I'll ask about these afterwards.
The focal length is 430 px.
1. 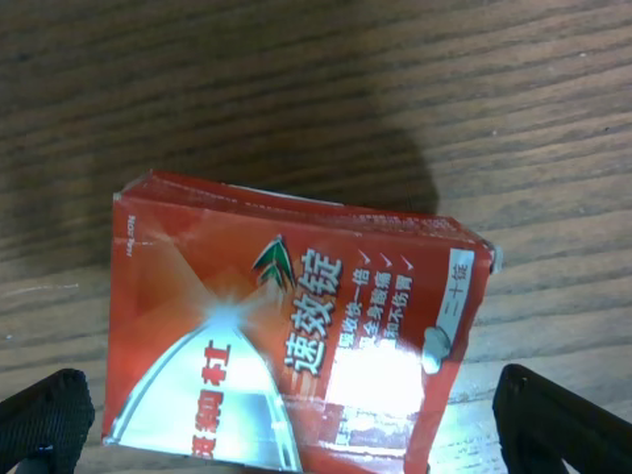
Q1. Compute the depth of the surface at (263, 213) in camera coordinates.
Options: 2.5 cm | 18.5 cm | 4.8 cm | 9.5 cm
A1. 9.5 cm

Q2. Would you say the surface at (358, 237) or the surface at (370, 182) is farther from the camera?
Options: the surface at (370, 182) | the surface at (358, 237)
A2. the surface at (370, 182)

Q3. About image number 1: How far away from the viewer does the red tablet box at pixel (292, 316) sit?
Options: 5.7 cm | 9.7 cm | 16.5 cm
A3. 9.7 cm

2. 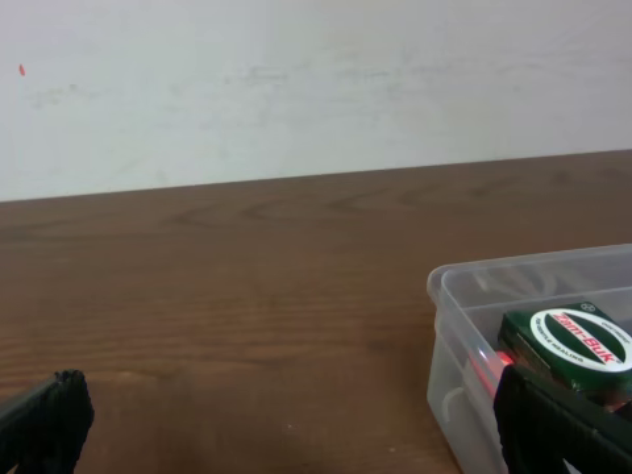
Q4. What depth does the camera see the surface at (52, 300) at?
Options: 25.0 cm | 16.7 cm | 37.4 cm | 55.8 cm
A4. 37.4 cm

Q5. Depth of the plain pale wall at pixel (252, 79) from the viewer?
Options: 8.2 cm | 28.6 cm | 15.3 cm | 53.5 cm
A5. 53.5 cm

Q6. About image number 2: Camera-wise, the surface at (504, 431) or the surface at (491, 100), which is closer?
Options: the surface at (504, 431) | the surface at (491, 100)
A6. the surface at (504, 431)

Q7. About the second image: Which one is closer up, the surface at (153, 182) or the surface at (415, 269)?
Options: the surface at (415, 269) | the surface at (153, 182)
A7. the surface at (415, 269)

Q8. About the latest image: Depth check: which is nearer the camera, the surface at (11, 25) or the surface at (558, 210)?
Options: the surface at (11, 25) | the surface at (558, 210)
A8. the surface at (11, 25)

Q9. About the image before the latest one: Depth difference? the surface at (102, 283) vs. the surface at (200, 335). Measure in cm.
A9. 3.0 cm

